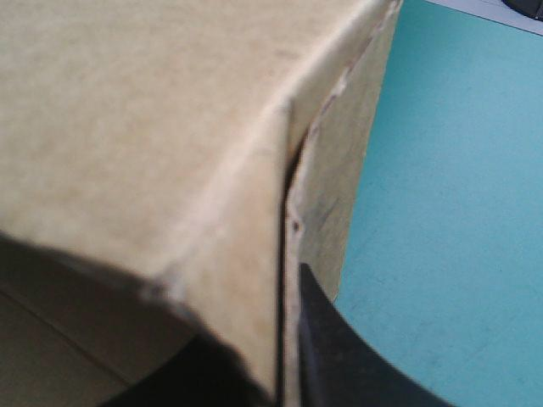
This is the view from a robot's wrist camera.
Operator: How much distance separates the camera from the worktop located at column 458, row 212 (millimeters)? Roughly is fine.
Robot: Around 289 millimetres.
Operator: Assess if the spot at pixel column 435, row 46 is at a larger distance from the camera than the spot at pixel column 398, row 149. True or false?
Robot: True
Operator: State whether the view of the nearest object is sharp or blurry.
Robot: The nearest part of it is blurry.
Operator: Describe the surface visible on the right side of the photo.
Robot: A flat teal surface
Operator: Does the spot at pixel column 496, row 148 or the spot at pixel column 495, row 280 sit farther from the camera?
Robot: The spot at pixel column 496, row 148 sits farther back.
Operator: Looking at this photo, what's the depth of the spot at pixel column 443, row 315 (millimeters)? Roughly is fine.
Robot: Roughly 246 millimetres from the viewpoint.
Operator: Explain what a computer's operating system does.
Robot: It manages the computer's hardware and lets other programs run on it.
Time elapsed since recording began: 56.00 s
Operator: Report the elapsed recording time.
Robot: 56.00 s
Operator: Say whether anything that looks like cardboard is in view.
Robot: Yes, there is a brown cardboard-like object in view.
